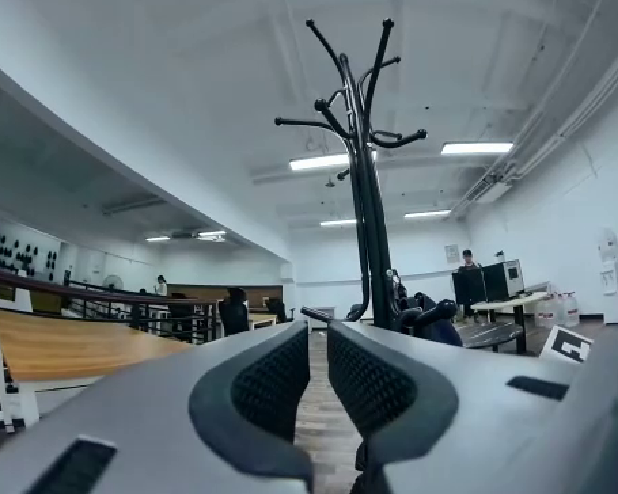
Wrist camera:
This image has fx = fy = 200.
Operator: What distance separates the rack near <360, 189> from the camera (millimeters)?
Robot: 354 millimeters or so.
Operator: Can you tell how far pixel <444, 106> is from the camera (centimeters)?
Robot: Estimated at 244.9 centimeters.
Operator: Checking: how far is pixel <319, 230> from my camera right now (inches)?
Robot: I'd estimate 247.7 inches.
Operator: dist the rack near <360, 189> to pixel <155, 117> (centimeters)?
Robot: Looks like 289.5 centimeters.
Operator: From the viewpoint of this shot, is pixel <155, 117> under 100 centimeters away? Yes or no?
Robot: no
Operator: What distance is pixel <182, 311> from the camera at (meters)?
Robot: I'd say 3.486 meters.
